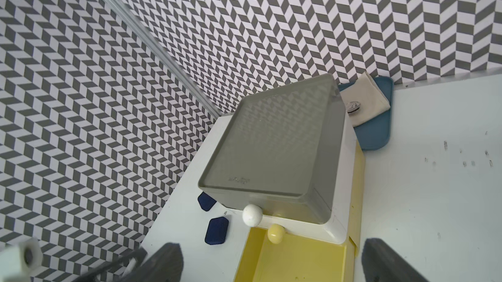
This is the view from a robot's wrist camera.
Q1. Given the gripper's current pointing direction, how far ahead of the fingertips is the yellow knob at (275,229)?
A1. 160 mm

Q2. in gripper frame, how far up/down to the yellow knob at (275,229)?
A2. Down: 184 mm

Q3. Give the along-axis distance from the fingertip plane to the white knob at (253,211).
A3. 140 mm

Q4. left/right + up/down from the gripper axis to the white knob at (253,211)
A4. Left: 9 mm; down: 128 mm

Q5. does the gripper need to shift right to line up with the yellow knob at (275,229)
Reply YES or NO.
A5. YES

